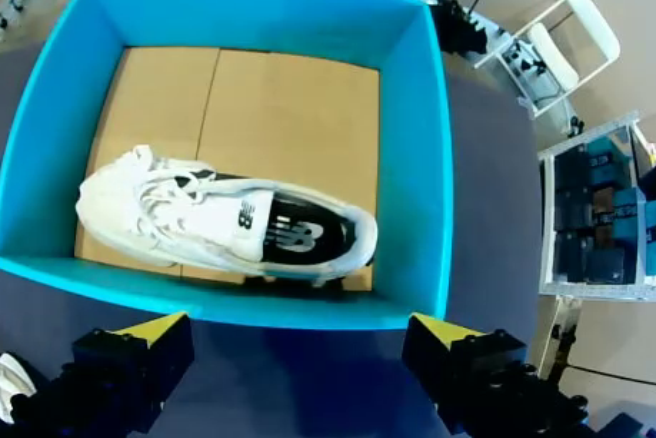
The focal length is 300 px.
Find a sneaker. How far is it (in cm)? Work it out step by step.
Pixel: (163, 211)
Opposite edges: (214, 268), (237, 178)
Size in pixels = √((237 - 214)² + (268 - 178)²) = 93 px
Real size ≈ 7.0 cm
Depth = focal length · real size / size in pixels = 300 · 7.0 / 93 = 22.6 cm
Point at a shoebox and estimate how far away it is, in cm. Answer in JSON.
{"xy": [300, 78], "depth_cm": 34.9}
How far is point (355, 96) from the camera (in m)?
0.355
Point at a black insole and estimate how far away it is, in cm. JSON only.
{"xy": [306, 235], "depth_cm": 27.4}
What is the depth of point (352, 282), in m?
0.324
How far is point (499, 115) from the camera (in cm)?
39.5
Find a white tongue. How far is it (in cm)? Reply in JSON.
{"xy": [227, 221], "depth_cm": 21.7}
